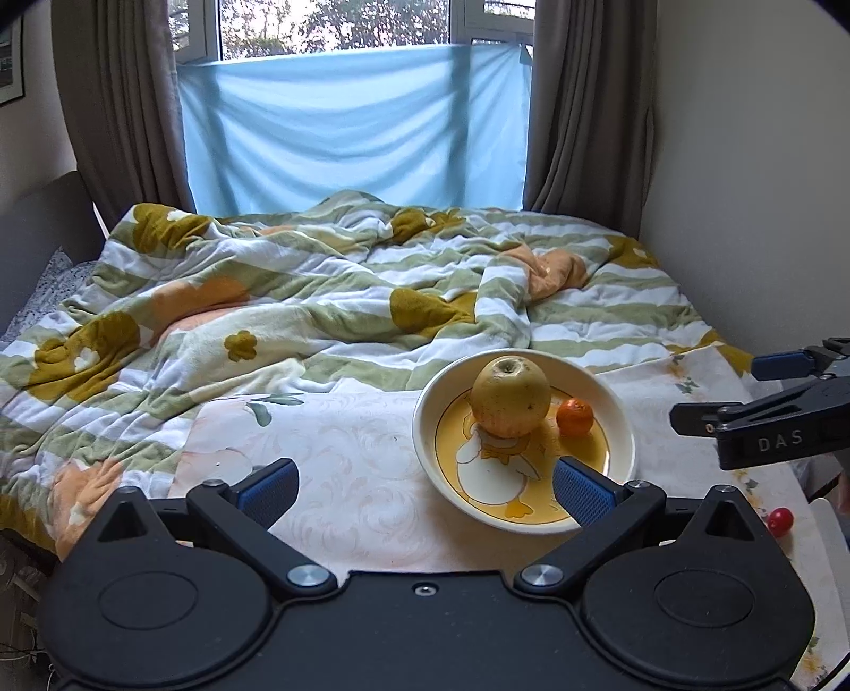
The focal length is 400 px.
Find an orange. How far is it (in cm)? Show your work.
Position in the image: (574, 416)
Edges: (574, 398), (574, 436)
Apparent span = 436 - 398 = 38 px
True span ≈ 3.3 cm
Depth = focal length · true span / apparent span = 400 · 3.3 / 38 = 34.7 cm
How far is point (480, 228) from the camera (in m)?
1.05
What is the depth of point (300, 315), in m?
0.70
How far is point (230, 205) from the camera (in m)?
1.29
